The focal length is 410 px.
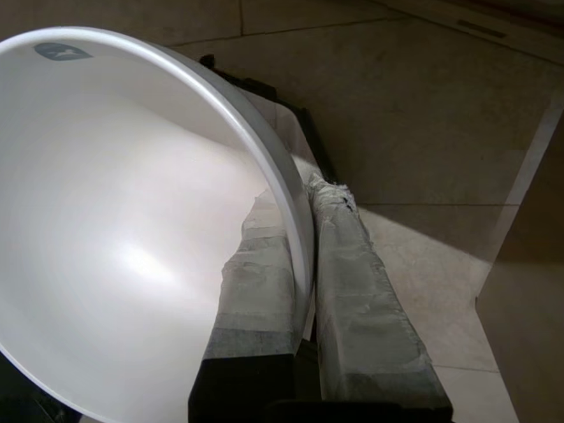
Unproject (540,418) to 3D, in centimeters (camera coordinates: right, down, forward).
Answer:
(26.6, 21.4, 42.6)

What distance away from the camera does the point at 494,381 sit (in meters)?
0.80

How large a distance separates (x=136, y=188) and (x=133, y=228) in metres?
0.02

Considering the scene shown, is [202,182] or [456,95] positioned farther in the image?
[456,95]

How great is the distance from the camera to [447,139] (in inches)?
29.56

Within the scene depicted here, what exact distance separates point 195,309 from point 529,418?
18.03 inches

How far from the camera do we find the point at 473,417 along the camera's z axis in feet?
2.71

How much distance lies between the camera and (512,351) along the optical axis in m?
0.54

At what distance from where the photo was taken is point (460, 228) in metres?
0.77

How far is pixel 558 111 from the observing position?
2.292 feet

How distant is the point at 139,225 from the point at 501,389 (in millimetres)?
874

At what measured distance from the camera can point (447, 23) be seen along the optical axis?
2.154 feet

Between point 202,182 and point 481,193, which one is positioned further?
point 481,193

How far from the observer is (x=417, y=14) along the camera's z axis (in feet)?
2.18

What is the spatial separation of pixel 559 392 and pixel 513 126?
46.7cm

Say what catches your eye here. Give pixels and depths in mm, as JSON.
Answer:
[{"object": "dish", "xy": [99, 228], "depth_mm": 155}]

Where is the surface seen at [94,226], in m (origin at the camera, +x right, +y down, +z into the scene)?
(-0.072, 0.006, 0.154)
